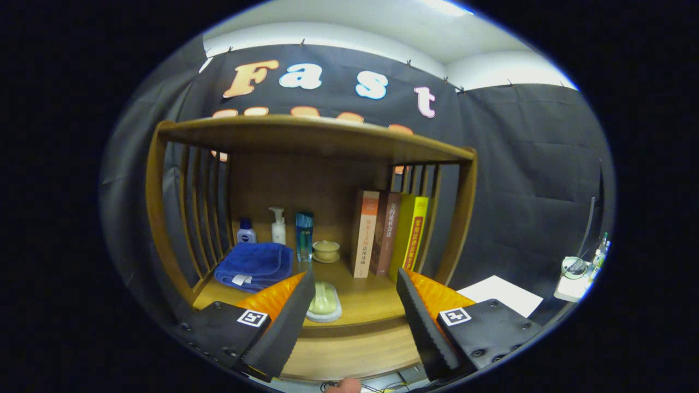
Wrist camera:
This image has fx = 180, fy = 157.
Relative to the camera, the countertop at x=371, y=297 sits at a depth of forty-one centimetres.
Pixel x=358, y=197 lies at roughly fifty-six centimetres from the camera.
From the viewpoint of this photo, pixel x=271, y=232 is sixty centimetres away.
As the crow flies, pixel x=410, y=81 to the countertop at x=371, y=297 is one hundred sixty-three centimetres.
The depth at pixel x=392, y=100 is one hundred four centimetres.
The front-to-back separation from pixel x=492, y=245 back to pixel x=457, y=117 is twenty-four centimetres.
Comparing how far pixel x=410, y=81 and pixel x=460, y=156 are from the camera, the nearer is pixel x=460, y=156.
